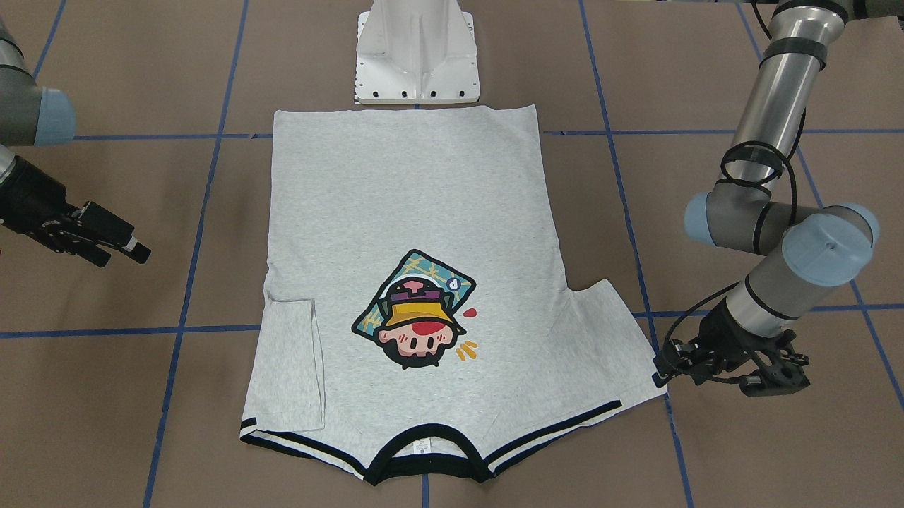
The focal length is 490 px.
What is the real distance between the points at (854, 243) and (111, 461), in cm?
100.7
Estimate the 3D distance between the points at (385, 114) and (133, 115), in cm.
50.7
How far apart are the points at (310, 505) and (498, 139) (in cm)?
73.2
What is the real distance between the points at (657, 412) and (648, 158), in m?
0.51
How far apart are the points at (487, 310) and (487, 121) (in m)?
0.41
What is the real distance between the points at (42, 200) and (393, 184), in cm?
52.6
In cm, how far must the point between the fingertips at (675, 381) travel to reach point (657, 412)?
6.5
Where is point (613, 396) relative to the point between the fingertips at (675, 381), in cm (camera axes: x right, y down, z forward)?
-8.8, 3.2, 2.7
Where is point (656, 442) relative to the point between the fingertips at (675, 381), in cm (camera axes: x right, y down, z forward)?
-2.7, 9.7, 0.6
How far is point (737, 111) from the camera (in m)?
1.07
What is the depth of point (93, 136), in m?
0.97
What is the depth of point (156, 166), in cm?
94.1
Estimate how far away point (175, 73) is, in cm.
103.8
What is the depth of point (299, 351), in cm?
80.1
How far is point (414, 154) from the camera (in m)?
0.97
